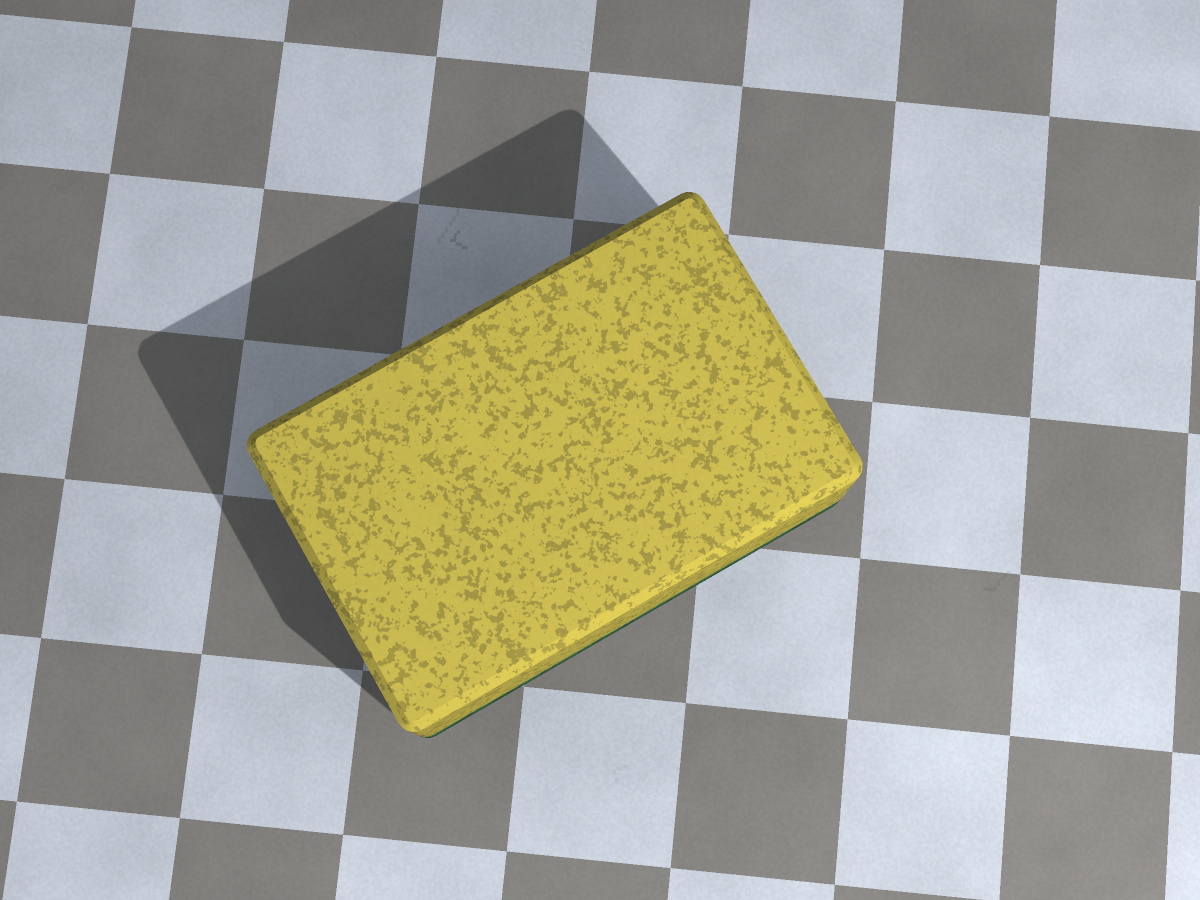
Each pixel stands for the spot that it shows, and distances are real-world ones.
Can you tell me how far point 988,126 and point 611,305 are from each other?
0.345ft

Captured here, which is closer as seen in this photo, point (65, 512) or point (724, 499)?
point (724, 499)

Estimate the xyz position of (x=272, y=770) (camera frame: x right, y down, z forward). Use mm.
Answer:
(-69, 67, 424)

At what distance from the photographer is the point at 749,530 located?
39.5cm

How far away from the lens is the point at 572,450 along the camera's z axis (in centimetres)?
39.8

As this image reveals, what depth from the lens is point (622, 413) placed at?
399 mm

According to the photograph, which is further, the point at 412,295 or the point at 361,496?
the point at 412,295

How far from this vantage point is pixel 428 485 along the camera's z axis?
0.40 metres

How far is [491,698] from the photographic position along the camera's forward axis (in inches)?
16.21

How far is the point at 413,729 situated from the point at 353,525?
0.04 meters

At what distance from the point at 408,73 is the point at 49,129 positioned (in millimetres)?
80

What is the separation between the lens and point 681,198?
408 mm

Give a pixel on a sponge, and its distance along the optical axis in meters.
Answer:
(555, 464), 0.397 meters

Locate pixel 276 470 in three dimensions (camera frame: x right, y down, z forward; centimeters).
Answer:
(-6.3, 0.4, 39.7)

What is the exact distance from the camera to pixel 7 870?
42.0cm

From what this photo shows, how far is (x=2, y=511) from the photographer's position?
0.43 m

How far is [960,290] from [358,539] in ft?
0.47
